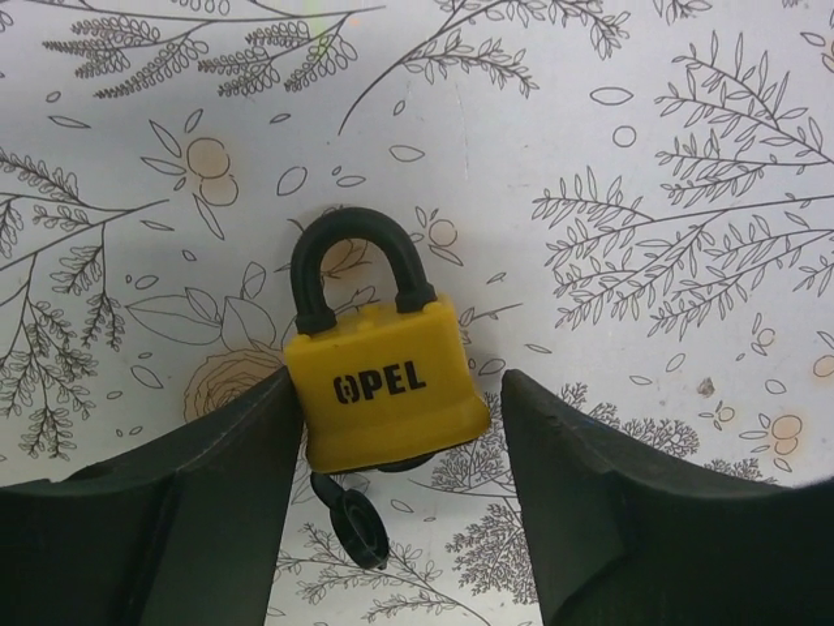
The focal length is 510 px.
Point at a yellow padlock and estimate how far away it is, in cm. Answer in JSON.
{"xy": [383, 384], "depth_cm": 12.4}
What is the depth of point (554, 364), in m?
0.157
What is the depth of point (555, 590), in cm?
9.7
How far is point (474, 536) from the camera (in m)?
0.177
